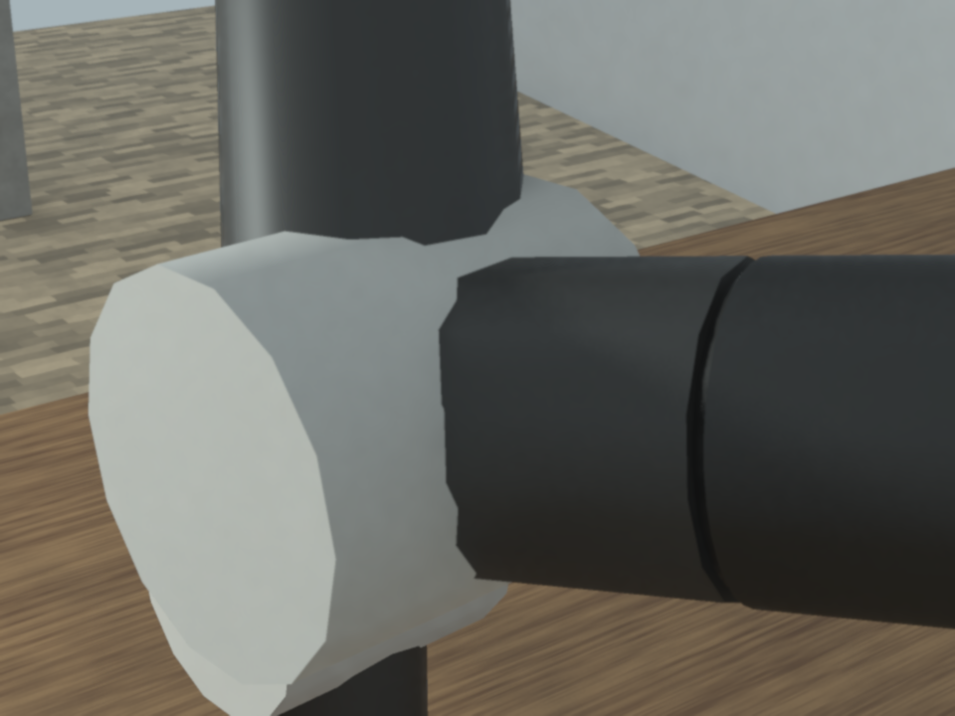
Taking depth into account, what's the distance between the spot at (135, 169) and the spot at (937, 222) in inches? Somewhere around 112.2 in.
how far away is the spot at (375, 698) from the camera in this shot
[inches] Estimated at 19.2 in.
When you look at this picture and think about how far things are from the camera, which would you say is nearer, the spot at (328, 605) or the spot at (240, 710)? Pretty sure it's the spot at (328, 605).
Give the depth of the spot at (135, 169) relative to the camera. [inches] Roughly 151.3 in.
